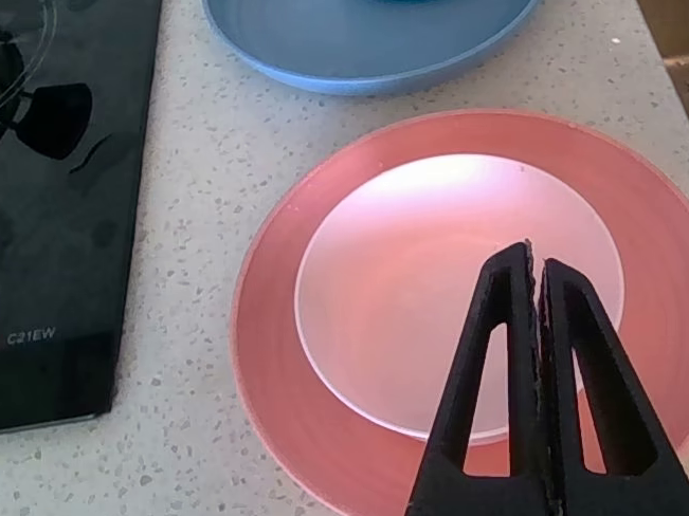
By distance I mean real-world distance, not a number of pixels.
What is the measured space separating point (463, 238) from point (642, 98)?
0.144 metres

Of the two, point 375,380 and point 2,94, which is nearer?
point 375,380

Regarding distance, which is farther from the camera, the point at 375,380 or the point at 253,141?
the point at 253,141

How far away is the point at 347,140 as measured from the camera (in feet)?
1.154

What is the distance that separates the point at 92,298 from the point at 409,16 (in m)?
0.218

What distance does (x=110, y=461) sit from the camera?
288 mm

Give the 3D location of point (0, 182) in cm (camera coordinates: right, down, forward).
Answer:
(-17.0, -3.7, 38.2)

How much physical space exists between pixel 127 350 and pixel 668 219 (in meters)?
0.234

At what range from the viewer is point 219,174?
35.6 centimetres

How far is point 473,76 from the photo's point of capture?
0.359m

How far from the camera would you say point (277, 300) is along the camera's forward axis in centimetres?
27.9

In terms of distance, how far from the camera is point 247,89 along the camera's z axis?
38.6 centimetres

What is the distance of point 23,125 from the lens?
40.3 centimetres

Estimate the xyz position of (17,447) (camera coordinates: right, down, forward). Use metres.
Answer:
(-0.131, 0.078, 0.300)

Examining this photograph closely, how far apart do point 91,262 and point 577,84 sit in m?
0.251

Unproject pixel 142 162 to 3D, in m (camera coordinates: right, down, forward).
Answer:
(-0.099, -0.048, 0.372)

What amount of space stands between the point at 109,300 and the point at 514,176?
7.46 inches

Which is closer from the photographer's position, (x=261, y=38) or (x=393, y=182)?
(x=393, y=182)

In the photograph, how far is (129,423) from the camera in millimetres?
295

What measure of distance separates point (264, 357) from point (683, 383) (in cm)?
15.5

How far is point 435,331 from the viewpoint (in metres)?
0.253
